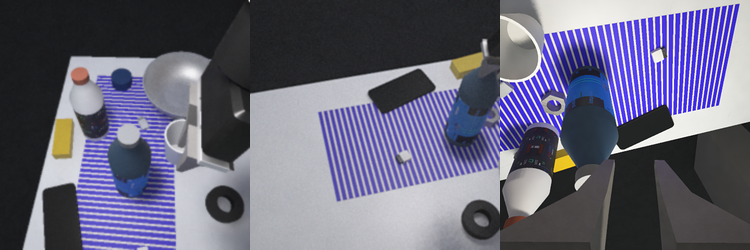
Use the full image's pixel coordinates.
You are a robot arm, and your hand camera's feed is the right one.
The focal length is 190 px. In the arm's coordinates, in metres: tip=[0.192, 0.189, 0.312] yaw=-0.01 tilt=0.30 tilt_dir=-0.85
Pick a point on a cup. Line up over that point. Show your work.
Cup: at (507, 46)
Going straight down, the gripper lands at: (605, 47)
Gap right in the picture ≈ -0.137 m
Gap up in the picture ≈ 0.014 m
Picture right, in the arm's axes = (cos(yaw), sin(yaw)) = (cos(-0.01), sin(-0.01)) = (1.000, -0.010)
Picture up, in the arm's axes = (-sin(yaw), cos(yaw)) = (0.010, 1.000)
Move = gap right * picture right + gap up * picture up = -0.137 * (1.000, -0.010) + 0.014 * (0.010, 1.000) = (-0.137, 0.015) m
Target = tip + move = (0.192, 0.189) + (-0.137, 0.015) = (0.055, 0.204) m
Distance to move = sqrt((-0.137)^2 + 0.015^2) = 0.138 m
Lined up to begin with (within 0.02 m)? 0.138 >= 0.02, so no
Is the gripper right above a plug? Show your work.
Plug: at (658, 54)
Going straight down, the gripper lands at: (605, 47)
Gap right in the picture ≈ 0.093 m
Gap up in the picture ≈ -0.013 m
Picture right, in the arm's axes = (cos(yaw), sin(yaw)) = (cos(-0.01), sin(-0.01)) = (1.000, -0.010)
Picture up, in the arm's axes = (-sin(yaw), cos(yaw)) = (0.010, 1.000)
Move = gap right * picture right + gap up * picture up = 0.093 * (1.000, -0.010) + (-0.013) * (0.010, 1.000) = (0.093, -0.014) m
Target = tip + move = (0.192, 0.189) + (0.093, -0.014) = (0.285, 0.175) m
Distance to move = sqrt(0.093^2 + (-0.014)^2) = 0.094 m
Lined up (within 0.02 m)? 0.094 >= 0.02, so no
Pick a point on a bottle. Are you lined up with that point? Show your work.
Bottle: at (588, 122)
Going straight down, the gripper lands at: (605, 47)
Gap right in the picture ≈ -0.032 m
Gap up in the picture ≈ -0.032 m
Picture right, in the arm's axes = (cos(yaw), sin(yaw)) = (cos(-0.01), sin(-0.01)) = (1.000, -0.010)
Picture up, in the arm's axes = (-sin(yaw), cos(yaw)) = (0.010, 1.000)
Move = gap right * picture right + gap up * picture up = -0.032 * (1.000, -0.010) + (-0.032) * (0.010, 1.000) = (-0.032, -0.032) m
Target = tip + move = (0.192, 0.189) + (-0.032, -0.032) = (0.160, 0.157) m
Distance to move = sqrt((-0.032)^2 + (-0.032)^2) = 0.045 m
Lined up (within 0.02 m)? 0.045 >= 0.02, so no
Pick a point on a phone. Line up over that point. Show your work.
Phone: at (644, 127)
Going straight down, the gripper lands at: (605, 47)
Gap right in the picture ≈ 0.074 m
Gap up in the picture ≈ -0.175 m
Picture right, in the arm's axes = (cos(yaw), sin(yaw)) = (cos(-0.01), sin(-0.01)) = (1.000, -0.010)
Picture up, in the arm's axes = (-sin(yaw), cos(yaw)) = (0.010, 1.000)
Move = gap right * picture right + gap up * picture up = 0.074 * (1.000, -0.010) + (-0.175) * (0.010, 1.000) = (0.072, -0.176) m
Target = tip + move = (0.192, 0.189) + (0.072, -0.176) = (0.264, 0.013) m
Distance to move = sqrt(0.072^2 + (-0.176)^2) = 0.190 m
Lined up to begin with (within 0.02 m)? 0.190 >= 0.02, so no
